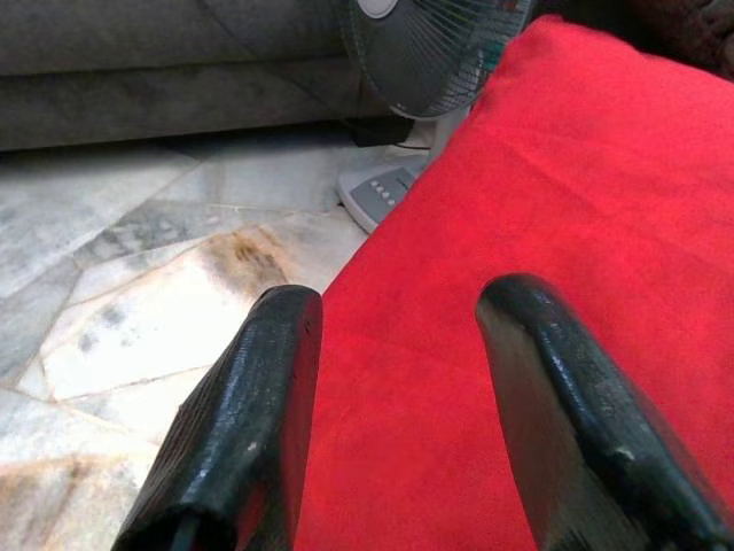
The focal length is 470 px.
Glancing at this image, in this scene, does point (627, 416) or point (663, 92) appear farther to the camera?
point (663, 92)

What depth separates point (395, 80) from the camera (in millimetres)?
600

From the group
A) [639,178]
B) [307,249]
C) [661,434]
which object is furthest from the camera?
[307,249]

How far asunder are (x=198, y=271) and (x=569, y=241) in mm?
595

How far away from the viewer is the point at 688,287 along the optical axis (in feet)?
0.718

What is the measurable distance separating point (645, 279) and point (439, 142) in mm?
606

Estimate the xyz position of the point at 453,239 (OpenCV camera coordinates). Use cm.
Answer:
(5.7, -2.4, 31.5)

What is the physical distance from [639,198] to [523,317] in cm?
21.1

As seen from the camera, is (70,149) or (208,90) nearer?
(208,90)

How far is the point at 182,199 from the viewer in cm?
81.9

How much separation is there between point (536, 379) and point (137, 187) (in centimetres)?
89.0

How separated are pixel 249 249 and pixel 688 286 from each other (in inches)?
25.44

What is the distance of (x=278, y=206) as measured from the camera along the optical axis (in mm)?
835

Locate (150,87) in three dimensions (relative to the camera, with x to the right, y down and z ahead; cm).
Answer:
(-35.6, -30.3, 75.2)

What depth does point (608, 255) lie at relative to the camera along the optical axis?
24.5 cm

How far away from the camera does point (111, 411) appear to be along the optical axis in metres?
0.551

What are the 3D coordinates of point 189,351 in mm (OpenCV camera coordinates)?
(-241, 104, 622)

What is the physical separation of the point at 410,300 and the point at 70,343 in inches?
20.29

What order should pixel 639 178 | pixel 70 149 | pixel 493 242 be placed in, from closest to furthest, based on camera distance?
pixel 639 178 < pixel 493 242 < pixel 70 149

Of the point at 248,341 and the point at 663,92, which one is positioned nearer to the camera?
the point at 248,341

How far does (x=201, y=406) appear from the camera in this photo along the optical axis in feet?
0.199

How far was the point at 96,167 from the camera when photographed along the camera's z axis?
0.849 meters

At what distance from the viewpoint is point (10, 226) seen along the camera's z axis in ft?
2.415
